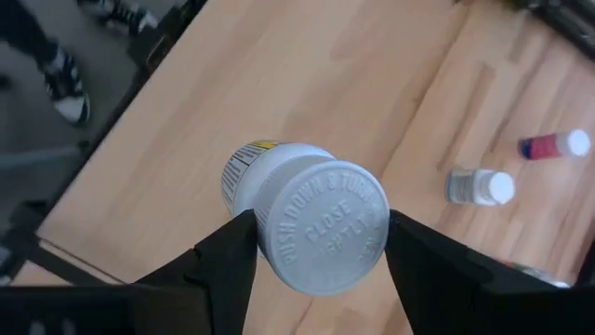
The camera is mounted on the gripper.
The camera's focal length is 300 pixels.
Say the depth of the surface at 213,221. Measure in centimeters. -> ~25.5 cm
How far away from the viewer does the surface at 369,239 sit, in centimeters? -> ~9.8 cm
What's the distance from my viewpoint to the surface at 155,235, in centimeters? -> ~24.5 cm
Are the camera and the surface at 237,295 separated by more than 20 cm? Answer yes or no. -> no
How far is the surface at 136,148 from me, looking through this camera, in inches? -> ~9.7 in
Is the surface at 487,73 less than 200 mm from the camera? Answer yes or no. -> no
